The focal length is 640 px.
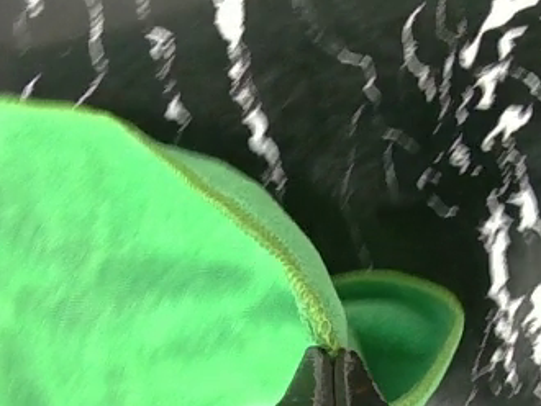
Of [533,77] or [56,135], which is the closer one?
[533,77]

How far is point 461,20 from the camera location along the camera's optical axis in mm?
284

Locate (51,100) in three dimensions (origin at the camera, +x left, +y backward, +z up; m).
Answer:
(0.107, -0.337, 0.049)

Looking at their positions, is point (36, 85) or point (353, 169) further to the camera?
point (36, 85)

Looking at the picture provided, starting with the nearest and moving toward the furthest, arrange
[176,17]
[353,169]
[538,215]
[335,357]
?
[335,357], [538,215], [353,169], [176,17]

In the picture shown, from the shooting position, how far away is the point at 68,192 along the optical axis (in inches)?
12.97

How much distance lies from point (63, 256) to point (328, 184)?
13.7 cm

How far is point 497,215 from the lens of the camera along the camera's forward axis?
0.28 meters

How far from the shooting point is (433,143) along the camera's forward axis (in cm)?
28.6

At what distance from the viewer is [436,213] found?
28.6 centimetres

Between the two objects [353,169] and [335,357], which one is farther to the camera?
[353,169]

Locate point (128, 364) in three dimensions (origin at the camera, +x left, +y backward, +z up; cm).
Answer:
(6.9, -31.6, -7.9)

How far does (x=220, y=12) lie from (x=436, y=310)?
170 millimetres

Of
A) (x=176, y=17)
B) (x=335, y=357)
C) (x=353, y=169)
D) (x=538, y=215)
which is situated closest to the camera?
(x=335, y=357)

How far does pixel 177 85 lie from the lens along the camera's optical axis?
1.048 feet

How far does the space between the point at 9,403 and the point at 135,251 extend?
106 mm

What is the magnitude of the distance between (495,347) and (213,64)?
0.608ft

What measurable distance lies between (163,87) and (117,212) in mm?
63

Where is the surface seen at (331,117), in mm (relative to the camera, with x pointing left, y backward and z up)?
(-29, -299, 39)

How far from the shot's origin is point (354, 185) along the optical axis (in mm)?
296

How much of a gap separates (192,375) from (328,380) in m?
0.20

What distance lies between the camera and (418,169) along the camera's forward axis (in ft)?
0.94

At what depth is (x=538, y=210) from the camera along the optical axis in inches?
10.77
